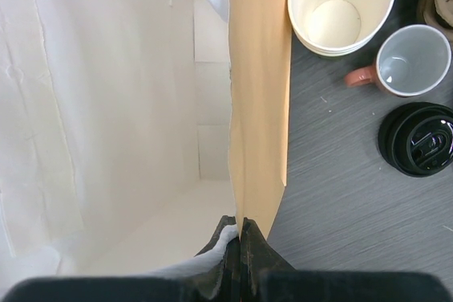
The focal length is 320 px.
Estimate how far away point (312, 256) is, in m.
0.47
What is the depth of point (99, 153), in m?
0.31
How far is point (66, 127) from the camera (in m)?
0.29
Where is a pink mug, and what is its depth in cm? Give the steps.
Pixel: (411, 65)
Endpoints: (382, 46), (424, 92)
Span in pixels = √((424 − 382)² + (92 − 46)²) = 62 px
True span ≈ 6.4 cm
Depth = focal length × true span ÷ span in pixels = 320 × 6.4 ÷ 62 = 33.0 cm
